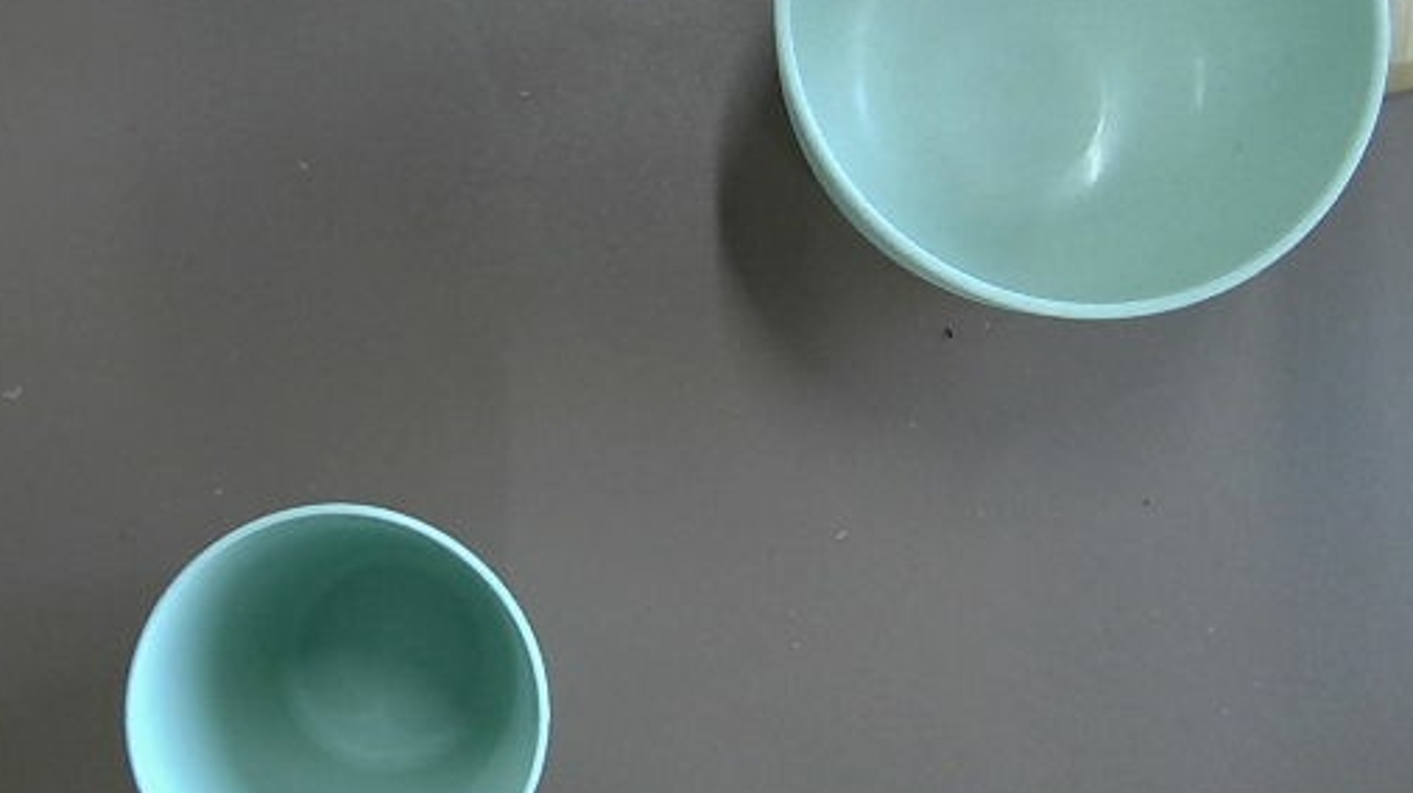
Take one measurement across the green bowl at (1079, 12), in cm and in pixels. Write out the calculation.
Actual span ≈ 13.5 cm
Edge pixels: (774, 27), (1389, 27)
Apparent span = 1389 - 774 = 615 px
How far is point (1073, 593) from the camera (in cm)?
32.7
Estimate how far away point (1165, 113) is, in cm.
31.8
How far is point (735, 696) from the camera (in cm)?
32.2
